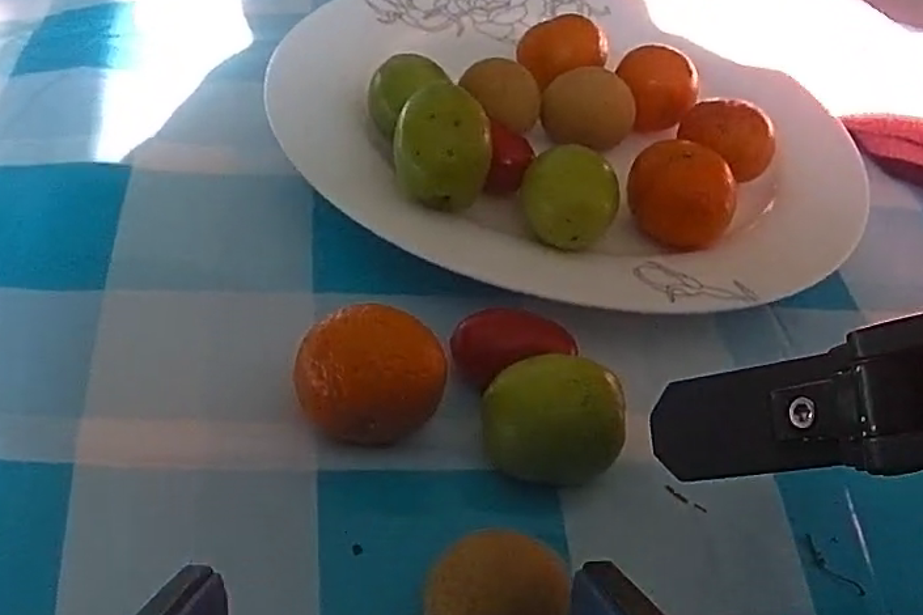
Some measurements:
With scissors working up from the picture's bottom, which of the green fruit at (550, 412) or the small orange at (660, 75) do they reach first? the green fruit
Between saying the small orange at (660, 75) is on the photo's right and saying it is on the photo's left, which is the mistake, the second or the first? the second
